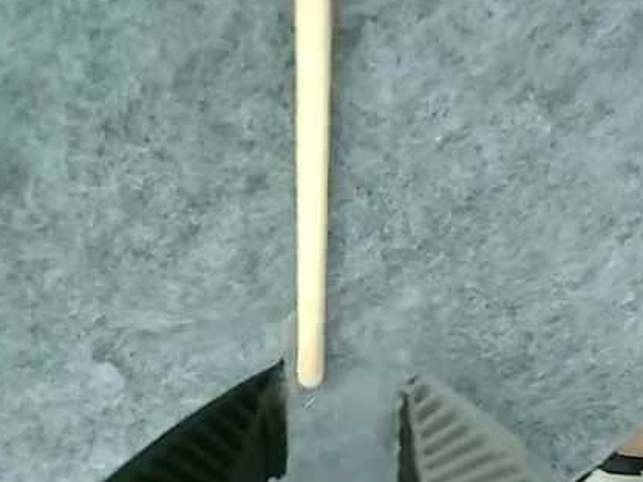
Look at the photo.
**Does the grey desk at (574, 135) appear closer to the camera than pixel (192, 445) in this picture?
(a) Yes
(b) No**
(b) No

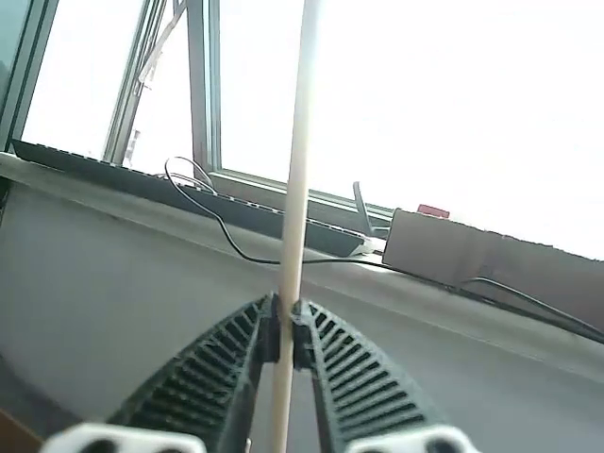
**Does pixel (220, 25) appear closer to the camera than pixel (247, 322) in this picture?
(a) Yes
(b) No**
(b) No

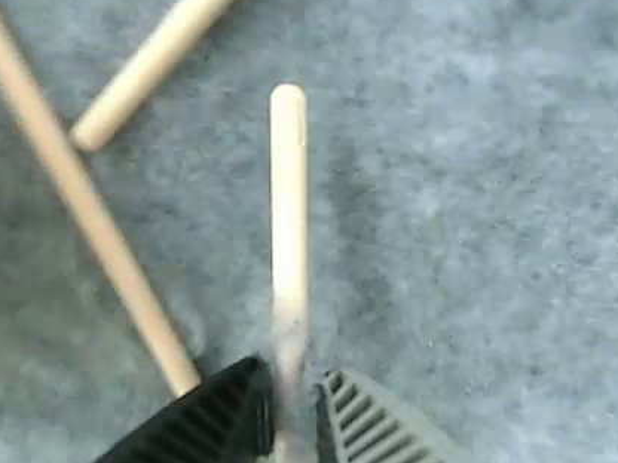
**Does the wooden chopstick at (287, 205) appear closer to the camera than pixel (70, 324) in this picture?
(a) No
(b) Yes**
(b) Yes

